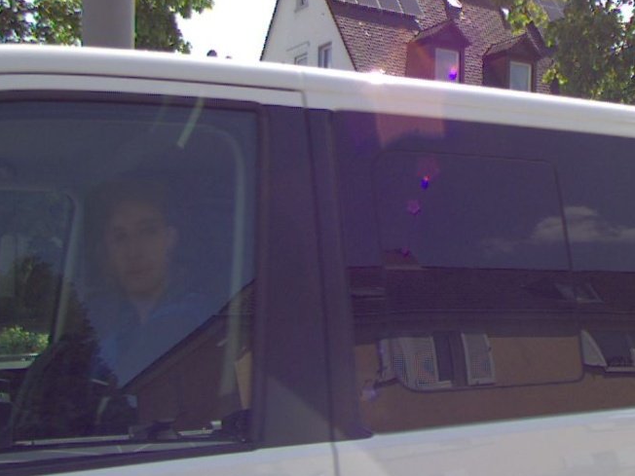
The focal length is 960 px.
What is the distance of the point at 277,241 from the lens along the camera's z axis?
1.68 metres

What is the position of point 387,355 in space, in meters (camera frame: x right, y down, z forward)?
(0.17, 0.28, 2.34)

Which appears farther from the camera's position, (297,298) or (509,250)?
(509,250)

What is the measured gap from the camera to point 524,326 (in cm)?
198

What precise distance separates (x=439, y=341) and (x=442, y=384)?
0.09 meters

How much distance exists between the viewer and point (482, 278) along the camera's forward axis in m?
2.45

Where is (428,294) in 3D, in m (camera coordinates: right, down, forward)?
(0.26, 0.13, 2.23)

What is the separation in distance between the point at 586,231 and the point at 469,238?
47cm

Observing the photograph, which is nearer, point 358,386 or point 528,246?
point 528,246

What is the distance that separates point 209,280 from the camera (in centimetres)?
150

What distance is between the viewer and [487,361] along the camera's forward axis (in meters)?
2.12

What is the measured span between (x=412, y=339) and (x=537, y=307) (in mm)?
372

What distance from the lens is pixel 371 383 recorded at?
7.45ft

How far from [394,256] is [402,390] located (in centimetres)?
32

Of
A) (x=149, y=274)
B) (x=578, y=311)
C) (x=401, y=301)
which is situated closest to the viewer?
(x=149, y=274)

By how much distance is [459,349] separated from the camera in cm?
210

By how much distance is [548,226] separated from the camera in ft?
6.52

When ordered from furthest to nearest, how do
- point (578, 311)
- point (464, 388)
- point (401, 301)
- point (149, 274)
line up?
point (401, 301), point (464, 388), point (578, 311), point (149, 274)

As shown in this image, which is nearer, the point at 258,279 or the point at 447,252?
the point at 258,279

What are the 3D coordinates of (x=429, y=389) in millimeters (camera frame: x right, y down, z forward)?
(243, 317, 2047)

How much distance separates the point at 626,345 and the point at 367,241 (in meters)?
0.62

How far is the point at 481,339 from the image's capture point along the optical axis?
208 cm

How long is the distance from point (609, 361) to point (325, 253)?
0.60 metres
